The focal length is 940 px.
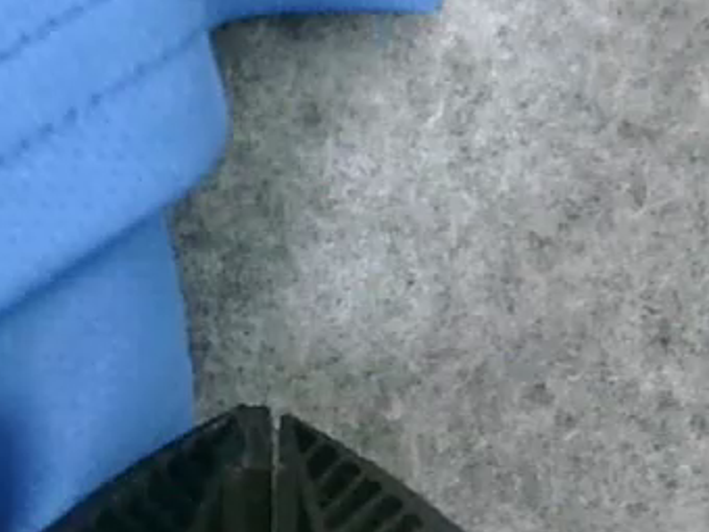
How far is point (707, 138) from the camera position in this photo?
0.14 metres

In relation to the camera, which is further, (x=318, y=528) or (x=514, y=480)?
(x=514, y=480)

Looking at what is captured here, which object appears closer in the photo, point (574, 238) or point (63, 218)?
point (63, 218)

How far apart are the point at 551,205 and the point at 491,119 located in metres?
0.02

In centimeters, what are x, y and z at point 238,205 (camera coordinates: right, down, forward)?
(-1.7, -0.9, 14.0)

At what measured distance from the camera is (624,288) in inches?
5.59

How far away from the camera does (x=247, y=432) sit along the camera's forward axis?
12.0 centimetres

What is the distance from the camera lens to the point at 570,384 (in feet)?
0.46

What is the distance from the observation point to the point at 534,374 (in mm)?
140

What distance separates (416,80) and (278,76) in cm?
2.1

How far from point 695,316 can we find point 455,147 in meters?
0.04

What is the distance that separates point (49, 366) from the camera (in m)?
0.10

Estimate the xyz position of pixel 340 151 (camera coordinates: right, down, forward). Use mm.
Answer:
(-2, -17, 142)

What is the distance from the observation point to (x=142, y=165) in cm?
9.0

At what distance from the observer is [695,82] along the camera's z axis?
0.480ft

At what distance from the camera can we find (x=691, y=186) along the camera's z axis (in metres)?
0.14

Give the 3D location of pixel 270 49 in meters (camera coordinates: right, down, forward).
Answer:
(-0.013, -0.033, 0.143)

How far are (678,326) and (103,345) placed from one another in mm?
85

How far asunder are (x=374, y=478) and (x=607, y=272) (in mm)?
54

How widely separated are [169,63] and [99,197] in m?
0.01
